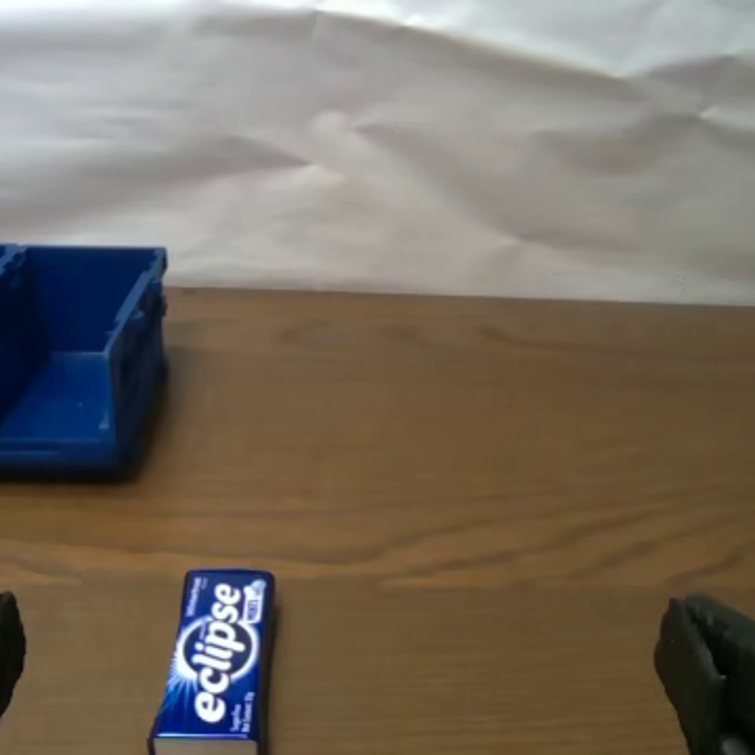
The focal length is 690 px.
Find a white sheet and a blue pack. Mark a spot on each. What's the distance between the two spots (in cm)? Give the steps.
White sheet: pixel (659, 149), depth ≈ 55.7 cm
Blue pack: pixel (212, 712), depth ≈ 23.6 cm
Gap in the image plane ≈ 42.8 cm
Depth gap = 55.7 - 23.6 = 32.1 cm
Straight-line distance = √(gap in the image plane² + depth gap²) = √(42.8² + 32.1²) = 53.5 cm
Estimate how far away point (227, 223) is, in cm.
57.4
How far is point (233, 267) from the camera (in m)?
0.596
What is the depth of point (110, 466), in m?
0.357
